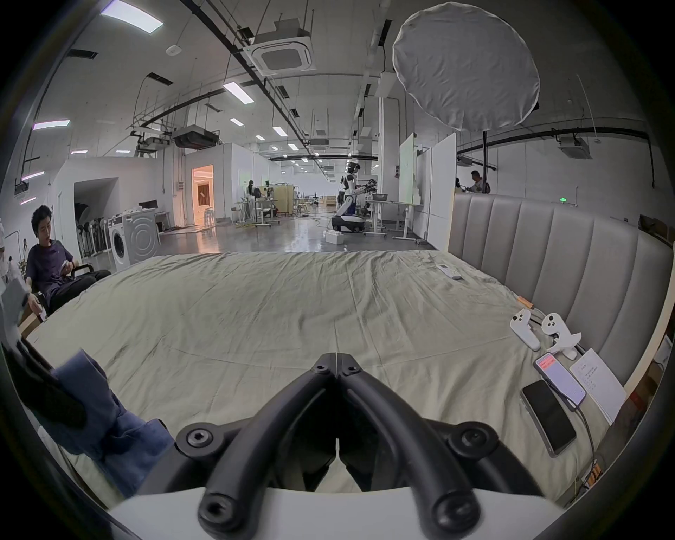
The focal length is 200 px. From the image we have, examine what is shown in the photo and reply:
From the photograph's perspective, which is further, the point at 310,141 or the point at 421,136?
the point at 310,141

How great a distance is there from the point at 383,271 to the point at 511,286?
0.53m

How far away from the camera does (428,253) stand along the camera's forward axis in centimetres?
103.0

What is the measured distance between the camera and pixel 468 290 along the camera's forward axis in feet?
1.96

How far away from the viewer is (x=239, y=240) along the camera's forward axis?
382.1cm

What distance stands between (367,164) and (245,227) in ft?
16.00

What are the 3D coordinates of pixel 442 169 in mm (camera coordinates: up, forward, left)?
(1513, 2497, -1576)

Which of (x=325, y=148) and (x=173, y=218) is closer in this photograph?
(x=173, y=218)

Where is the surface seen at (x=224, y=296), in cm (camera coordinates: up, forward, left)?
(-8.0, 55.7, 35.3)

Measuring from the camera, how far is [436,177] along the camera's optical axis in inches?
109.65

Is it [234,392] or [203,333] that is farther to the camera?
[203,333]

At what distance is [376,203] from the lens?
4139mm

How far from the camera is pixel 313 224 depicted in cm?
535.6

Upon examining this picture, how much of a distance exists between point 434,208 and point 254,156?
23.306 feet

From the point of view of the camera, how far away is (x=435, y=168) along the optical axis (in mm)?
2774

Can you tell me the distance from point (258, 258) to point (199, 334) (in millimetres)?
586

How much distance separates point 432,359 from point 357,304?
0.25m

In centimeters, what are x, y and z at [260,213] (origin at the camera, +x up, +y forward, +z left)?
(180.2, 590.5, 245.8)

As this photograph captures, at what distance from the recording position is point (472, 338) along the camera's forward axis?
0.38 meters

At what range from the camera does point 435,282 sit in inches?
26.22

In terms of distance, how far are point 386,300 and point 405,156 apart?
14.059ft

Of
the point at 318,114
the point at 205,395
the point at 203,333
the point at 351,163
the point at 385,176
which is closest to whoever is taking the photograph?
the point at 205,395

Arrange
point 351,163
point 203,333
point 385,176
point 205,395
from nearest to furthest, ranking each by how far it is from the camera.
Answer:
1. point 205,395
2. point 203,333
3. point 351,163
4. point 385,176
